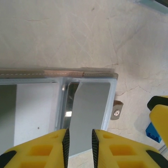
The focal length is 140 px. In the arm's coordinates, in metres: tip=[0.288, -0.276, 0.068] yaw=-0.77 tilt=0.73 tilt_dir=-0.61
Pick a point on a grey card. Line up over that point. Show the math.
Grey card: at (89, 108)
Where the gripper would land: (50, 112)
Error right in the image: about 0.044 m
Error up in the image: about -0.011 m, after correcting for the viewing angle (in raw pixels, the point is above the landing spot)
Image right, in the arm's axes = (cos(yaw), sin(yaw)) = (cos(-0.77), sin(-0.77)) = (0.718, -0.696)
Image up, in the arm's axes = (-sin(yaw), cos(yaw)) = (0.696, 0.718)
Move = error right * image right + error up * image up = 0.044 * (0.718, -0.696) + (-0.011) * (0.696, 0.718) = (0.024, -0.039) m
New position = tip + move = (0.288, -0.276) + (0.024, -0.039) = (0.312, -0.315) m
Distance to move = sqrt(0.024^2 + (-0.039)^2) = 0.046 m
Already lined up (within 0.02 m)? 0.046 >= 0.02, so no
